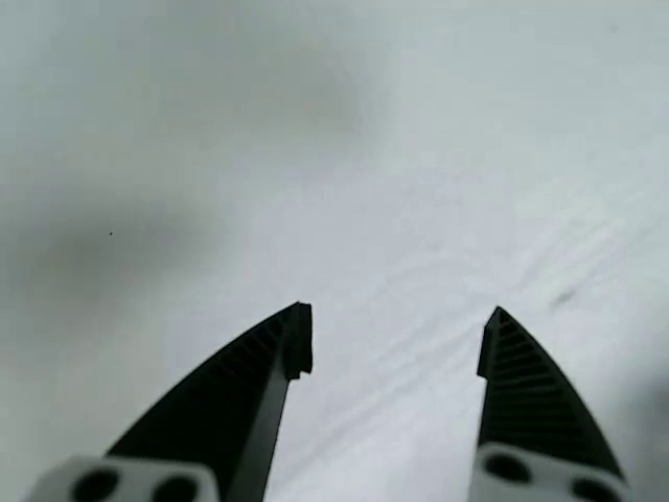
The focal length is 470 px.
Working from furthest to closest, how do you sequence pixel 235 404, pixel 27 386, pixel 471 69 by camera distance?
1. pixel 471 69
2. pixel 27 386
3. pixel 235 404

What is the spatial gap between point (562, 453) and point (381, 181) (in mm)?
151

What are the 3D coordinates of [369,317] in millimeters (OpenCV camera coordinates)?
(16, 30, 209)

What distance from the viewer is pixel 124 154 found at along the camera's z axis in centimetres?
20.2

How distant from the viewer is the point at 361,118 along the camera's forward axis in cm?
21.5

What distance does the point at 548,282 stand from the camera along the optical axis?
220mm

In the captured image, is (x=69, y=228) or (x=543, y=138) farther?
(x=543, y=138)

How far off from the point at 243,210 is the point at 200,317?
0.05 m

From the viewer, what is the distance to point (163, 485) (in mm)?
71

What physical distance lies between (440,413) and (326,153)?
0.13 meters

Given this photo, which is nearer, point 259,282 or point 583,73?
point 259,282

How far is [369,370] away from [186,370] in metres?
0.08

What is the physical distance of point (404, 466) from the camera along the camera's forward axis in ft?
0.68

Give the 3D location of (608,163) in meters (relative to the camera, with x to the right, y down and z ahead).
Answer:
(0.132, -0.042, 0.228)

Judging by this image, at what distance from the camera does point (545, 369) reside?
10.3 centimetres

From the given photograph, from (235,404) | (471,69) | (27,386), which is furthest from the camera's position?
(471,69)

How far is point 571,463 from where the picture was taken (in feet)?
0.25

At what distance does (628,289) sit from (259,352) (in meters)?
0.19

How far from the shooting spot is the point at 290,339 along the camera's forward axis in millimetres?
119

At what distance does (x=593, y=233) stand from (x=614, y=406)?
0.08m

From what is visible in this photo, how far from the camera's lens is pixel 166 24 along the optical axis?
208 millimetres

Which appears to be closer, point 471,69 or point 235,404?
point 235,404

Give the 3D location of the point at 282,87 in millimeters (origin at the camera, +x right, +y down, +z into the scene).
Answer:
(-23, -73, 212)
